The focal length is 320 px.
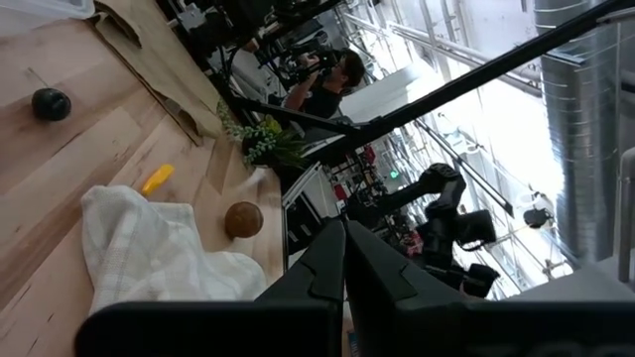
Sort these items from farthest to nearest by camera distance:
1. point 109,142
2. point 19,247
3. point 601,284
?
point 601,284 > point 109,142 > point 19,247

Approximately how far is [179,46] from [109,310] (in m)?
0.68

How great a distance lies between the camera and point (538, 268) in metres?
3.70

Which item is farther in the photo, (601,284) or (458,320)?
(601,284)

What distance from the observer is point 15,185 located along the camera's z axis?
0.703 ft

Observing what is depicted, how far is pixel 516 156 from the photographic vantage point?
3.48 m

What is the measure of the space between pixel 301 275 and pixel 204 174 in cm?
43.7

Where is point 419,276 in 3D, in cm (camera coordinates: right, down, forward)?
(2.1, 2.0, 6.7)

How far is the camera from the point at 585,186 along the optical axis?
98.35 inches

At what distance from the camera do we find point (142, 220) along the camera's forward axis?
0.835ft

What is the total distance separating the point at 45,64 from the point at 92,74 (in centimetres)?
5.5

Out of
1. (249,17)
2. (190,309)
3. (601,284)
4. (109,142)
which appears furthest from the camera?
(601,284)

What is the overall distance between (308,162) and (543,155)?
313.7 cm

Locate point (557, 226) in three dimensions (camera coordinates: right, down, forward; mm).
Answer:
(2289, 435, 3067)

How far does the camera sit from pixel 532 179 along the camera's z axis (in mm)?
3390

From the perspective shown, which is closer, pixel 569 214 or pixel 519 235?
pixel 569 214

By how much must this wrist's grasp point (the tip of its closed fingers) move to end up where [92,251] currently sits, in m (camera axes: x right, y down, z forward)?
(-0.175, 0.032, 0.121)

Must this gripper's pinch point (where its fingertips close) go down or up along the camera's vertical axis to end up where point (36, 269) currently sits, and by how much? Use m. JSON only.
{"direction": "down", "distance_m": 0.037}

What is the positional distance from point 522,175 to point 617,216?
1.00 metres

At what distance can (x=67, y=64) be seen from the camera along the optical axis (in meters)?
0.31

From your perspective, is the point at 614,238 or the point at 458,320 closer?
the point at 458,320

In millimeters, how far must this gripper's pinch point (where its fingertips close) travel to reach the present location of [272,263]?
464

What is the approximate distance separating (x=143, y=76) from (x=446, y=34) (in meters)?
4.11

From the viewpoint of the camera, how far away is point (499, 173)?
3.86m

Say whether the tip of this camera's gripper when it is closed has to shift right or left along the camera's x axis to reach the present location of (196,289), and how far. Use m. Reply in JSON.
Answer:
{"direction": "left", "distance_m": 0.096}

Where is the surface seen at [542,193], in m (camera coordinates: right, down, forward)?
(2.331, 0.130, 3.336)

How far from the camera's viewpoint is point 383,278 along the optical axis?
0.07 metres
